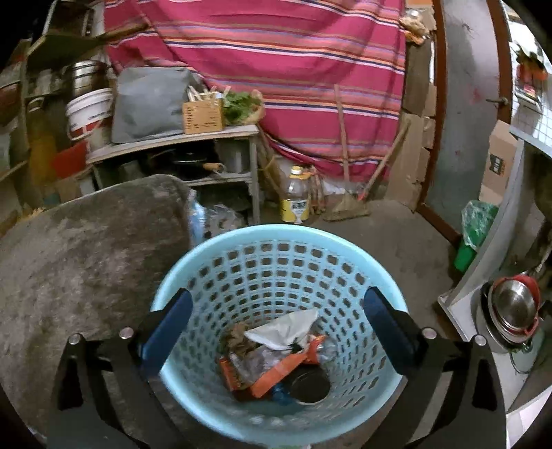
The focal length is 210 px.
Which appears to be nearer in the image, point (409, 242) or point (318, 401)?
point (318, 401)

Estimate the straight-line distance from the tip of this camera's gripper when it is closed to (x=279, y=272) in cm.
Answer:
19.0

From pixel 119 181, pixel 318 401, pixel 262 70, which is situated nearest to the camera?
pixel 318 401

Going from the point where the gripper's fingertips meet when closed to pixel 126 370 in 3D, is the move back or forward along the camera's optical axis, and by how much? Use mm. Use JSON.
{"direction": "back", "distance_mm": 86}

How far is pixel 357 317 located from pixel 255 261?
0.16 meters

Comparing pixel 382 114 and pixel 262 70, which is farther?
pixel 382 114

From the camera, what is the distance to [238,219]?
1.04 meters

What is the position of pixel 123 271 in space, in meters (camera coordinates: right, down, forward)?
(-0.190, 0.056, 0.208)

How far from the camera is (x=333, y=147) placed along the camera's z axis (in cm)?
119.9

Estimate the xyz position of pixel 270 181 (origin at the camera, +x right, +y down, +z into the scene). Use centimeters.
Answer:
(-3.4, -24.0, 111.5)

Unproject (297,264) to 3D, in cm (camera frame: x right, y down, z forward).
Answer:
(3.0, 5.3, 30.3)

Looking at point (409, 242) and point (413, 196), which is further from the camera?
point (413, 196)

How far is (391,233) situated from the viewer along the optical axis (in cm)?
113.2

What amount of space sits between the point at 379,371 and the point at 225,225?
3.114 feet

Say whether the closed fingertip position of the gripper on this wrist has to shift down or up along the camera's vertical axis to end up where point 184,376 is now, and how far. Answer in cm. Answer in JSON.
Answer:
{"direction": "down", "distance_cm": 9.5}

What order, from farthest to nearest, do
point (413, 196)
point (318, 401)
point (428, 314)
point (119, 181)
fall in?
point (413, 196) → point (119, 181) → point (428, 314) → point (318, 401)

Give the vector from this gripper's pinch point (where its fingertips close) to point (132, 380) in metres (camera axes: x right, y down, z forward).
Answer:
(-0.045, 0.010, -0.089)

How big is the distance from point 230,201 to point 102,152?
0.73 meters

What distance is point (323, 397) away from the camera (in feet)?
0.71

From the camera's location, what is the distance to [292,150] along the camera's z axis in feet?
3.90

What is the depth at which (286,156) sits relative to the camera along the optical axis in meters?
1.21

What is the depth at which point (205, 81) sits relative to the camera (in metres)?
0.86

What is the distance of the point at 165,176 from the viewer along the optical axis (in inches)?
18.65

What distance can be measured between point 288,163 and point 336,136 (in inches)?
13.45

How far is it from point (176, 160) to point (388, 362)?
91.3 cm

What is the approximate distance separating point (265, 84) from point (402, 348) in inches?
46.77

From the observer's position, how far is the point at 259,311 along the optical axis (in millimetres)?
347
